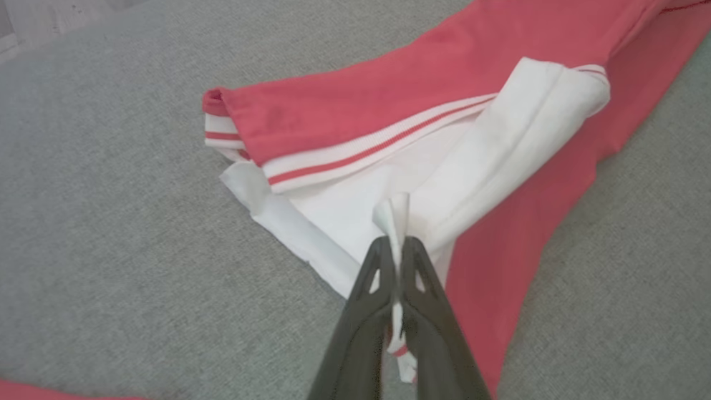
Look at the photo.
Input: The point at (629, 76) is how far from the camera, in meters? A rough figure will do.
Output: 0.22 m.
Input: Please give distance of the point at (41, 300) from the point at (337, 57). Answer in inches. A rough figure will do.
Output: 8 in.
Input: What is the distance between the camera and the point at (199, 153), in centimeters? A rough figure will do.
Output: 20 cm.
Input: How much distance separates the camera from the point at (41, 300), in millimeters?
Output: 171 mm.
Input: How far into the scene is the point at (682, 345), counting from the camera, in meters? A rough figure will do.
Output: 0.15 m.
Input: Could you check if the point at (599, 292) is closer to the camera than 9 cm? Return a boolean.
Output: False
